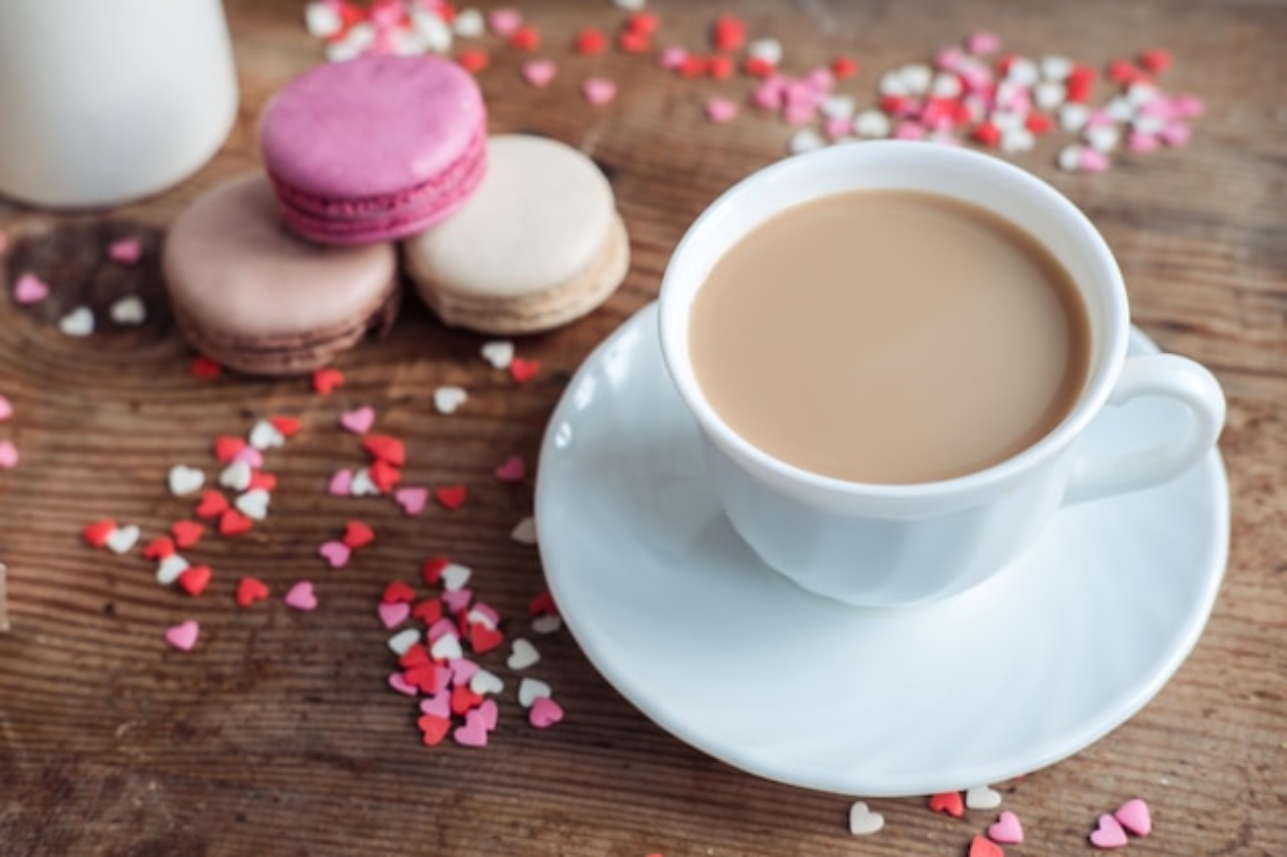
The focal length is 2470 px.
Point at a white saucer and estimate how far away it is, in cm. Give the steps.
Location: (852, 658)
Endpoints: (543, 547), (1179, 664)
Size in pixels = sqrt((1179 - 543)**2 + (664 - 547)**2) = 647 px
Actual size ~ 12.6 cm
Distance from the camera = focal length * actual size / size in pixels = 2470 * 12.6 / 647 = 48.1 cm
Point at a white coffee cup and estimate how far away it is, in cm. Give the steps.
Location: (948, 508)
Endpoints: (665, 356), (1216, 438)
Size in pixels = sqrt((1216 - 665)**2 + (438 - 356)**2) = 557 px
Actual size ~ 10.5 cm
Distance from the camera = focal length * actual size / size in pixels = 2470 * 10.5 / 557 = 46.6 cm
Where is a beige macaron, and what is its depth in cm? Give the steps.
Location: (523, 243)
Endpoints: (430, 307), (609, 185)
Size in pixels = sqrt((609 - 430)**2 + (307 - 185)**2) = 217 px
Actual size ~ 4.9 cm
Distance from the camera = focal length * actual size / size in pixels = 2470 * 4.9 / 217 = 55.8 cm
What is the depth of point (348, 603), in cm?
52.0
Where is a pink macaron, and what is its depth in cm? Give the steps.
Location: (375, 146)
Endpoints: (270, 175), (486, 116)
Size in pixels = sqrt((486 - 270)**2 + (175 - 116)**2) = 224 px
Actual size ~ 5.1 cm
Distance from the camera = focal length * actual size / size in pixels = 2470 * 5.1 / 224 = 56.2 cm
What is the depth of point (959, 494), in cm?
44.1
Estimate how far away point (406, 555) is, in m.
0.528
